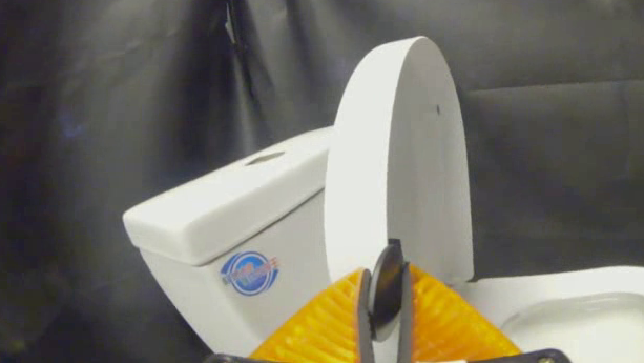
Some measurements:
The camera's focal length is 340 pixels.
<question>Please determine whether pixel x=263, y=56 is closer to the camera than the tank at x=229, y=214. Yes or no?</question>
<answer>No</answer>
<question>Give the depth of pixel x=404, y=26 relative to the camera. Report lengths in inches.</question>
<answer>Approx. 24.4 in</answer>
<question>Who's farther from the camera here, pixel x=634, y=51 or pixel x=202, y=207?</question>
<answer>Pixel x=634, y=51</answer>
<question>Please estimate how far pixel x=634, y=51 lies from the tank at x=229, y=214. Report lengths in inches.</question>
<answer>Approx. 27.6 in</answer>
